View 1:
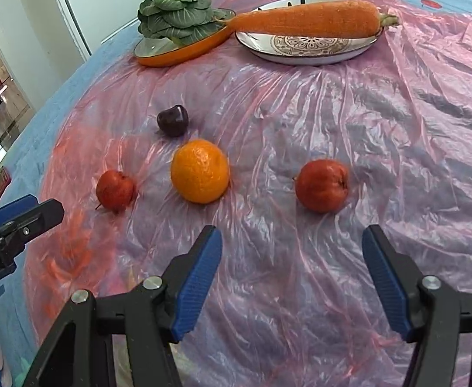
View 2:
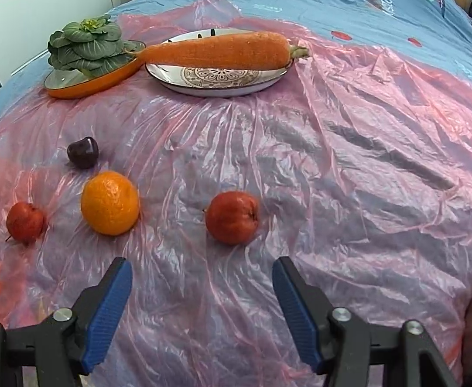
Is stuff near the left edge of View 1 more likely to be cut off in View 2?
yes
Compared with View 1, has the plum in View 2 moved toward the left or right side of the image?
left
